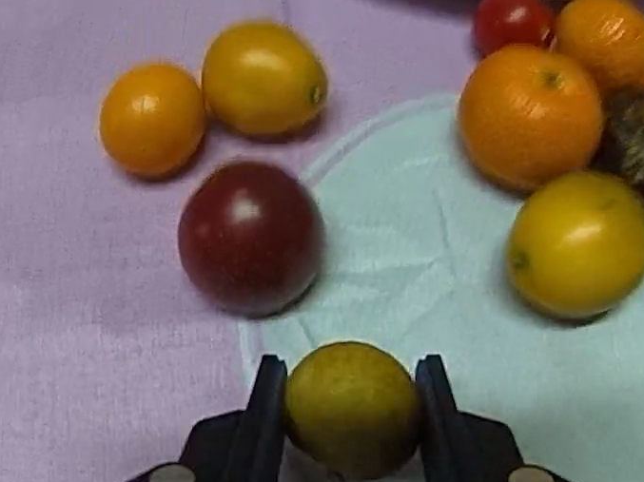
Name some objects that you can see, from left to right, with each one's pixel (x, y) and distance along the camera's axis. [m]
- orange fruit: [152, 123], 0.167 m
- orange fruit: [260, 79], 0.173 m
- orange fruit: [529, 117], 0.157 m

